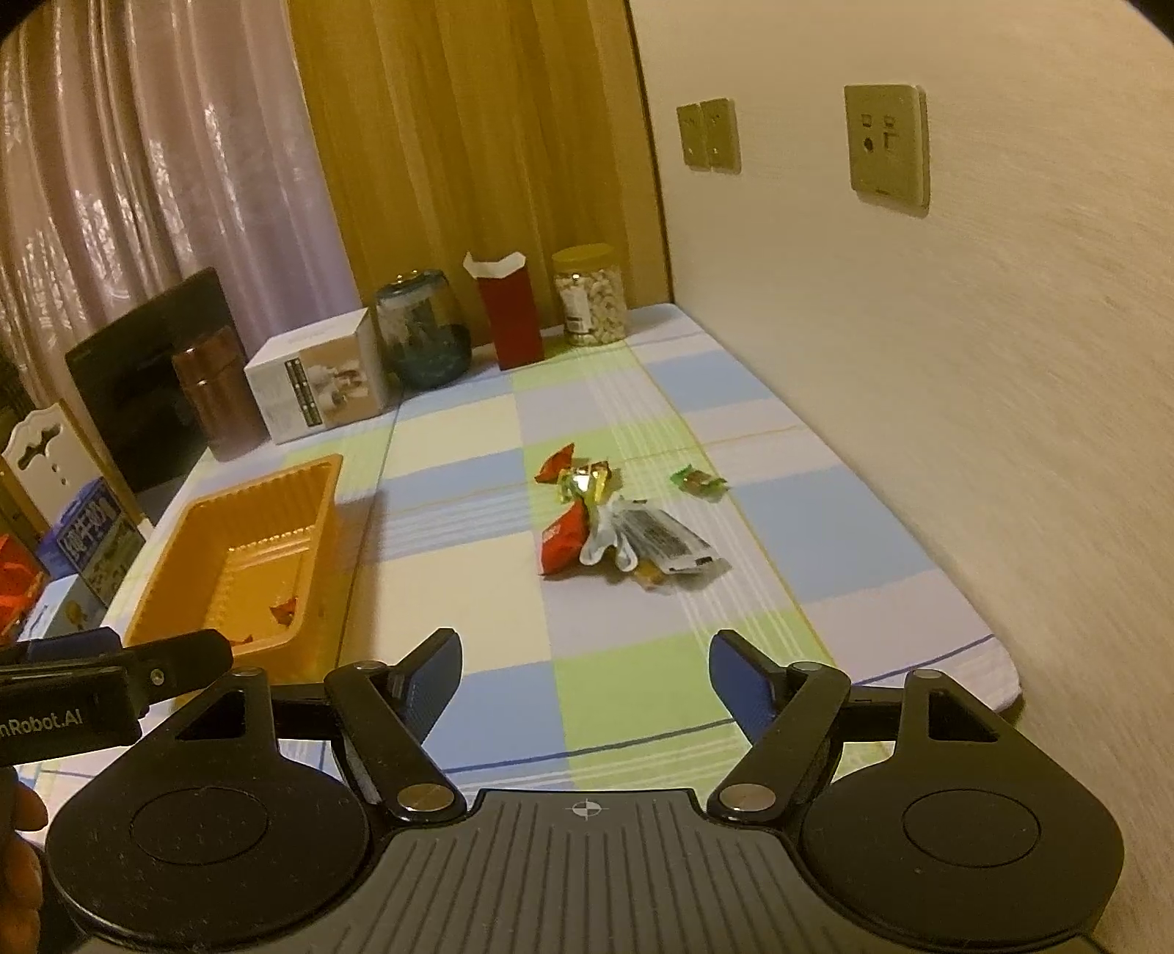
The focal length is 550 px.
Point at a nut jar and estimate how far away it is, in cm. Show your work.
Pixel: (588, 282)
Edge pixels: (561, 299), (623, 289)
Size in the image = sqrt((623 - 561)**2 + (299 - 289)**2) = 63 px
Real size ~ 9.1 cm
Distance = focal length * real size / size in the image = 550 * 9.1 / 63 = 79.4 cm
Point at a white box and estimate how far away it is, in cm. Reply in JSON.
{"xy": [320, 376], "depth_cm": 70.3}
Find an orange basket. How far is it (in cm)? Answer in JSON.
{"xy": [246, 551], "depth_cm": 54.1}
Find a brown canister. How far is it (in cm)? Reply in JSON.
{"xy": [210, 369], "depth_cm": 67.4}
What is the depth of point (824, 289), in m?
0.44
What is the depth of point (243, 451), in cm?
75.0
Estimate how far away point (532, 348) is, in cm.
76.9
